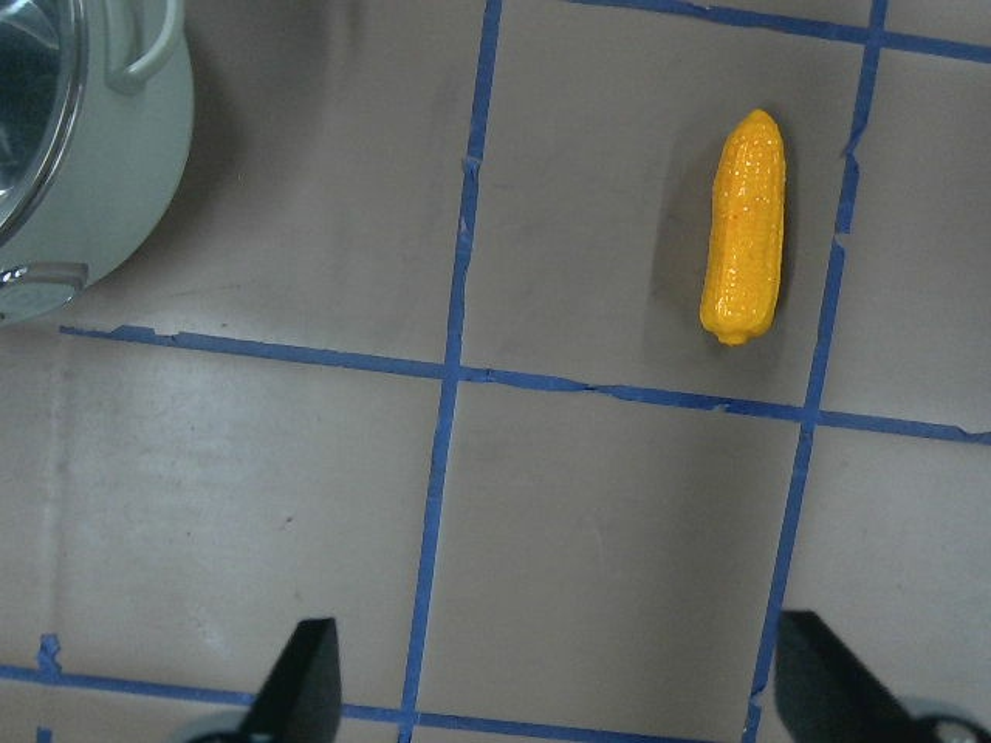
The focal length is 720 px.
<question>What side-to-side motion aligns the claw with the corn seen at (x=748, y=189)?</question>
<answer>5.2 in right.</answer>
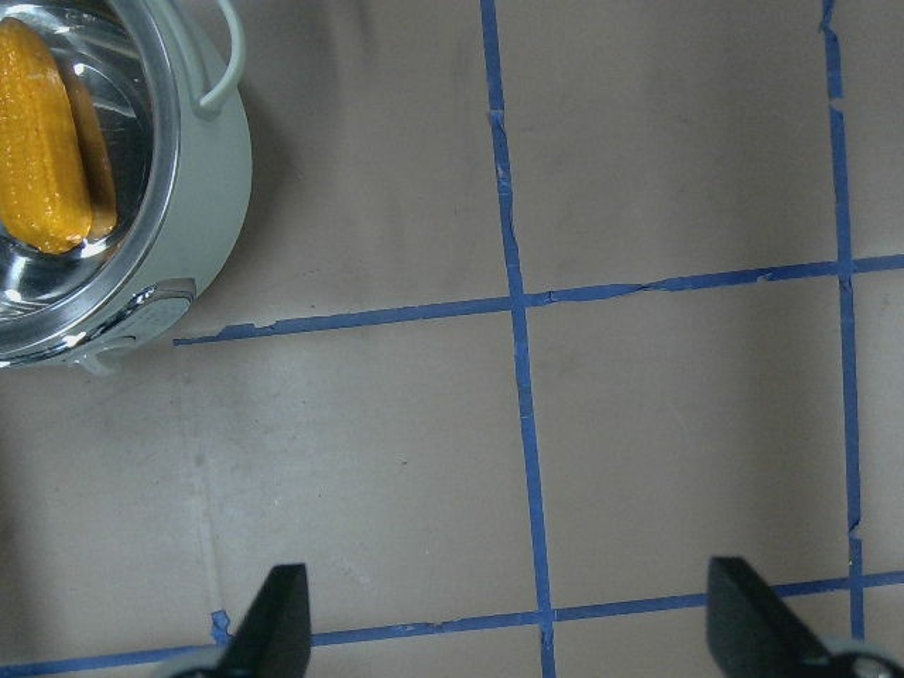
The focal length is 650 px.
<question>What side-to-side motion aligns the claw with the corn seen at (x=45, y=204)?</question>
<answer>9.8 in left.</answer>
